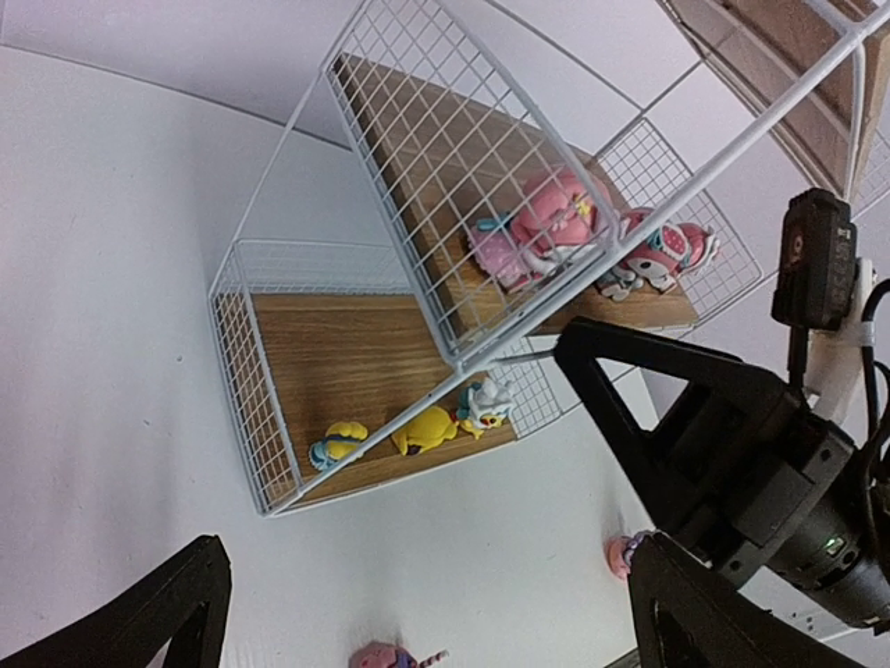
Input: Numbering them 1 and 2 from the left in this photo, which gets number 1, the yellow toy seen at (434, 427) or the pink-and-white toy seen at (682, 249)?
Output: the yellow toy
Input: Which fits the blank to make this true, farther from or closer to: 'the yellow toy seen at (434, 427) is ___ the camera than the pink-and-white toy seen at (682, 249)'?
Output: farther from
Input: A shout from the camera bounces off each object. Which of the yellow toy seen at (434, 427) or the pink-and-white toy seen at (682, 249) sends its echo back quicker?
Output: the pink-and-white toy
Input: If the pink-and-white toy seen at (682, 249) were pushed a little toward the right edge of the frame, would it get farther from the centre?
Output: yes
